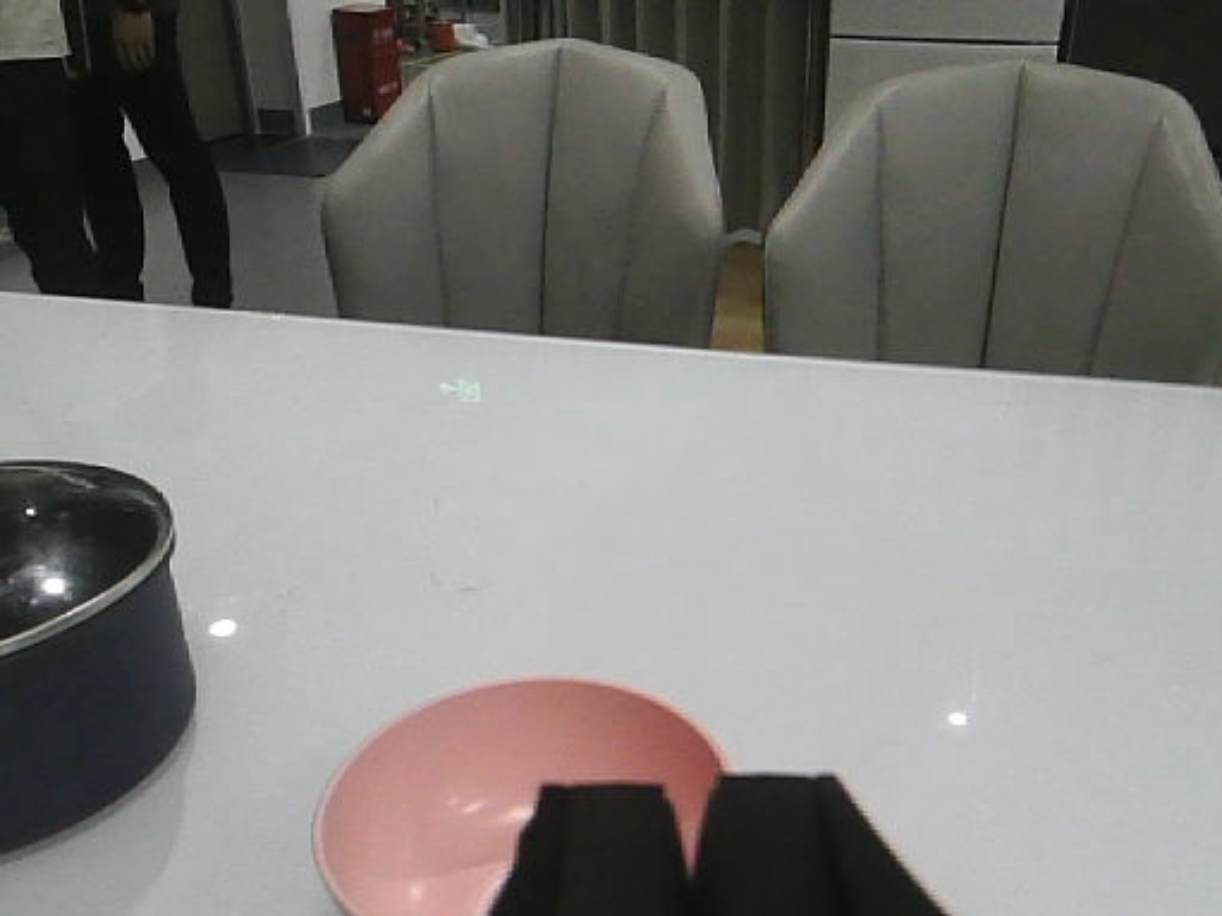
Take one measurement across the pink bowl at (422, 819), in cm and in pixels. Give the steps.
True size ≈ 12.8 cm
Opposite edges: (336, 897), (681, 715)
Apparent size = √((681 - 336)² + (897 - 715)²) = 390 px
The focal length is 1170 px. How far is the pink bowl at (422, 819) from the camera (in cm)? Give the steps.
Depth = focal length × true size / apparent size = 1170 × 12.8 / 390 = 38.4 cm
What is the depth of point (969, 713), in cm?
51.5
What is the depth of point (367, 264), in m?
1.356
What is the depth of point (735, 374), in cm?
88.0
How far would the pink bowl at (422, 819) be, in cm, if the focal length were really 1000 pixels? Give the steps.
Depth = focal length × true size / apparent size = 1000 × 12.8 / 390 = 32.8 cm
